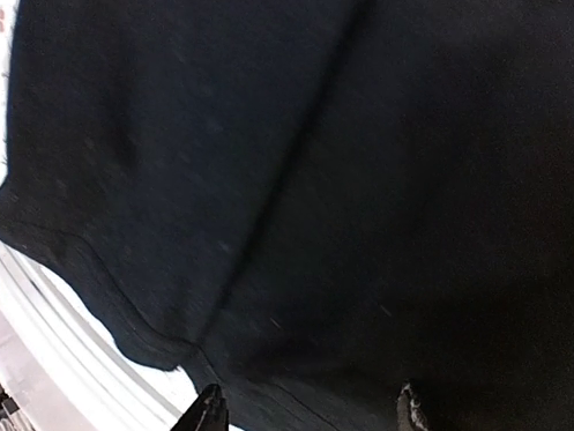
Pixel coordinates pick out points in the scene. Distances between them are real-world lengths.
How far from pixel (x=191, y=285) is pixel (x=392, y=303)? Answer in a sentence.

The Euclidean distance from pixel (x=392, y=303) to pixel (x=191, y=285) measures 0.061 m.

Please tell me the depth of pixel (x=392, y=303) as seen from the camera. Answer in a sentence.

Looking through the camera, pixel (x=392, y=303) is about 0.086 m away.

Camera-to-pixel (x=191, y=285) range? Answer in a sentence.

From the lens, pixel (x=191, y=285) is about 0.116 m away.

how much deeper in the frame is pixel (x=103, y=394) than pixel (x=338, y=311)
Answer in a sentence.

Seen from the camera, pixel (x=103, y=394) lies further off than pixel (x=338, y=311) by about 0.128 m.

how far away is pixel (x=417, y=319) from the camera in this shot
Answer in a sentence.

The camera sees pixel (x=417, y=319) at a depth of 0.084 m.

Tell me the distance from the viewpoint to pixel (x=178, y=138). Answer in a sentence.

The estimated depth of pixel (x=178, y=138) from the camera is 0.101 m.

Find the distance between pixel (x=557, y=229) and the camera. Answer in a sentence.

The distance from the camera to pixel (x=557, y=229) is 0.063 m.

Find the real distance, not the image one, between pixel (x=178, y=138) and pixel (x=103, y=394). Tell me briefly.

Straight-line distance, pixel (x=178, y=138) to pixel (x=103, y=394): 0.207 m.

